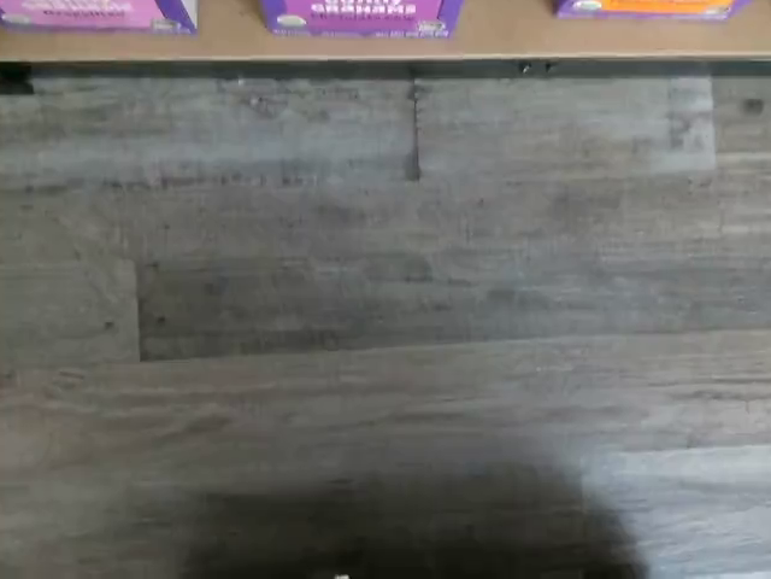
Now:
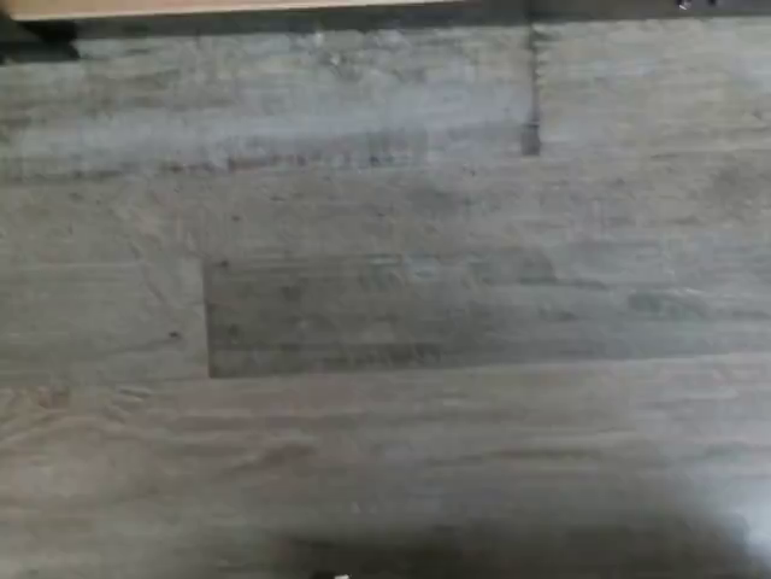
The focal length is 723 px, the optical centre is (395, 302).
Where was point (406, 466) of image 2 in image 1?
[310, 433]
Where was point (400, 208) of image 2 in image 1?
[306, 219]
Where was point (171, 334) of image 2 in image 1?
[107, 324]
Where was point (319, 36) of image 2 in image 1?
[241, 82]
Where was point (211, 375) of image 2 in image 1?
[141, 359]
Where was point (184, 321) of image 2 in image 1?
[119, 313]
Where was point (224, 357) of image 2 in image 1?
[153, 343]
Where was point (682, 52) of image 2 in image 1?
[526, 104]
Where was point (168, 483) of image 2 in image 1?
[101, 452]
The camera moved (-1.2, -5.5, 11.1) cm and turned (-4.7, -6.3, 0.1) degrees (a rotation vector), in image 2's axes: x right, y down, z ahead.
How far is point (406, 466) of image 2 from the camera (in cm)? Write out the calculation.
Match in image 1: (310, 433)
Lens distortion: small
Without the rotation = (310, 433) rotated by (4.7, 6.3, -0.1) degrees = (391, 372)
Disparity in y = 372 - 466 = -94 px
Pixels from centre = 372 - 302 = 70 px
Depth = (focal length * move down - pixels from centre * move ahead) / disparity = (723 * (-5.5) - 70 * 11.1) / (-94) = (-3976.5 - 777) / (-94) = -4753.5 / (-94) = 50.6 cm
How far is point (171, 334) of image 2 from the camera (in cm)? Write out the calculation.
Match in image 1: (107, 324)
Lens distortion: small
Without the rotation = (107, 324) rotated by (4.7, 6.3, -0.1) degrees = (195, 265)
Disparity in y = 265 - 334 = -69 px
Pixels from centre = 265 - 302 = -37 px
Depth = (focal length * move down - pixels from centre * move ahead) / disparity = (723 * (-5.5) - (-37) * 11.1) / (-69) = (-3976.5 - (-410.7)) / (-69) = -3565.8 / (-69) = 51.7 cm
